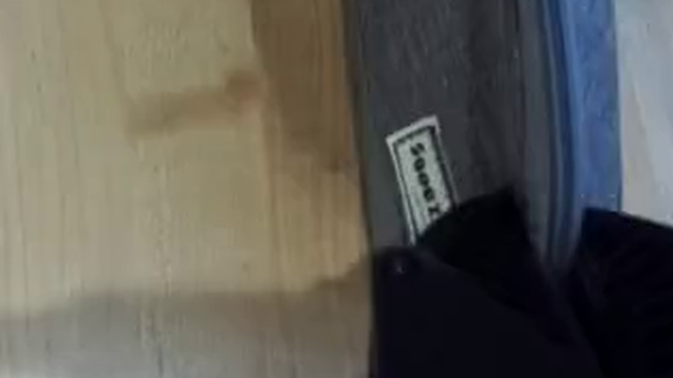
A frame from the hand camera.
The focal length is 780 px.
Question: Does the spot at x=276, y=112 lie beyond 0.1 metres of the camera? (yes/no)
Answer: Yes

Question: Guess how far the spot at x=334, y=295 is from the lens. (in meters) A rough figure will do.
Answer: 0.26 metres

Question: the depth at the spot at x=665, y=65? (in meters) A rough figure will do.
Answer: 0.29 metres

Question: What's the camera depth reading for the spot at x=212, y=274? (in meters) A rough figure will do.
Answer: 0.26 metres

